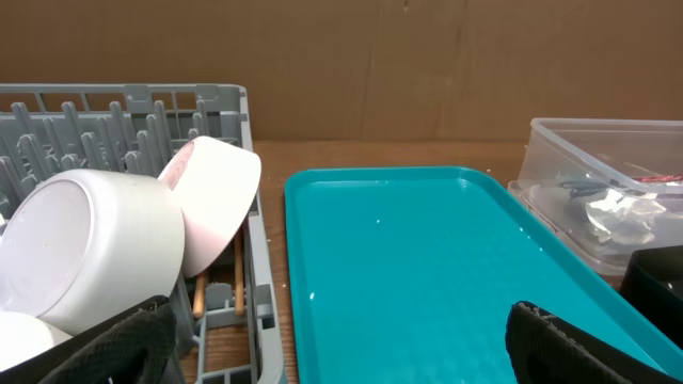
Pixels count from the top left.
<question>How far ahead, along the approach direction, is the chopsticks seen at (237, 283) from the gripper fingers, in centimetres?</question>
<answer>Still 15.1 cm.</answer>
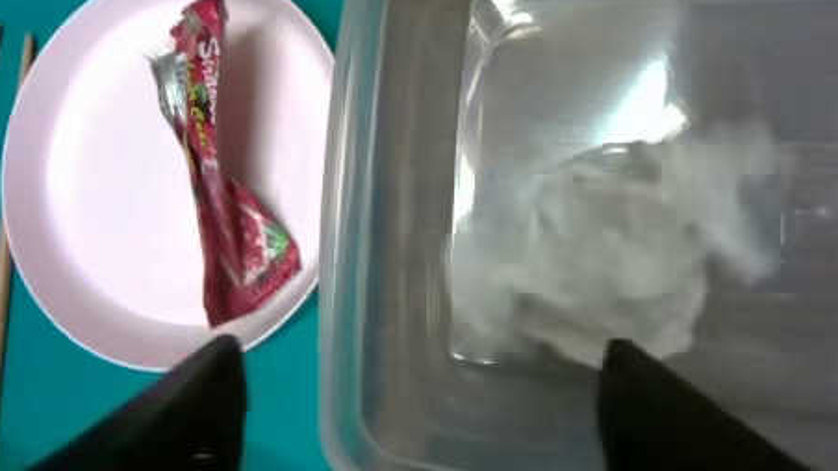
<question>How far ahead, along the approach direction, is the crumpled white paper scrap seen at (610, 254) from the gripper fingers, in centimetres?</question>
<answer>Still 13.0 cm.</answer>
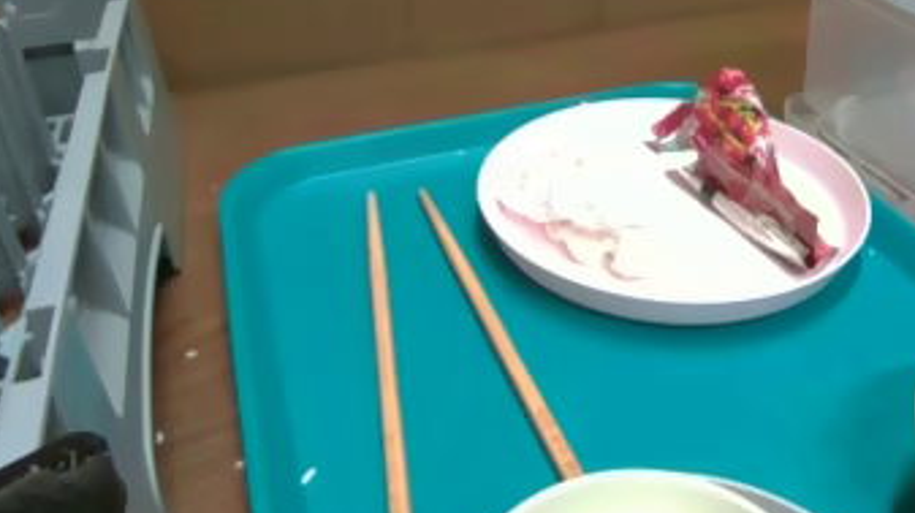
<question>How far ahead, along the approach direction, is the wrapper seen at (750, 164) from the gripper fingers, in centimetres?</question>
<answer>Still 31.4 cm.</answer>
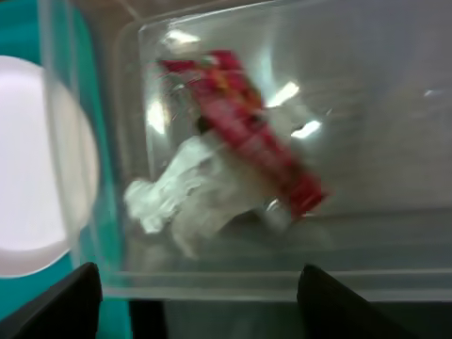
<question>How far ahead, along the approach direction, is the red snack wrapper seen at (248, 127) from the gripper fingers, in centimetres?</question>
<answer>Still 9.0 cm.</answer>
